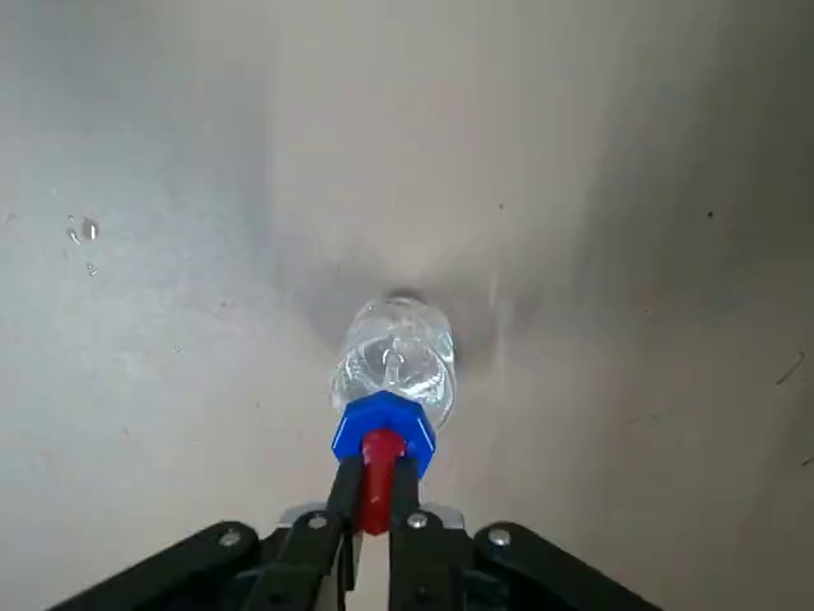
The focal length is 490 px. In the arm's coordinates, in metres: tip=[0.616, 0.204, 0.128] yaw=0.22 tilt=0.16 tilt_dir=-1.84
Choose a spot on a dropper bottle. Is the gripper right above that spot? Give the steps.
Dropper bottle: pixel (391, 371)
Where the gripper would land: (410, 351)
Error right in the picture ~ -0.002 m
Error up in the picture ~ 0.018 m, ignoring height (the point only appears below the landing spot because of the viewpoint)
Picture right, in the arm's axes = (cos(yaw), sin(yaw)) = (cos(0.22), sin(0.22)) = (0.976, 0.218)
Picture up, in the arm's axes = (-sin(yaw), cos(yaw)) = (-0.218, 0.976)
Move = error right * picture right + error up * picture up = -0.002 * (0.976, 0.218) + 0.018 * (-0.218, 0.976) = (-0.006, 0.017) m
Goal = tip + move = (0.616, 0.204) + (-0.006, 0.017) = (0.610, 0.221) m
Length of the move = sqrt((-0.006)**2 + 0.017**2) = 0.018 m
Lined up (within 0.02 m)? 0.018 < 0.02, so yes
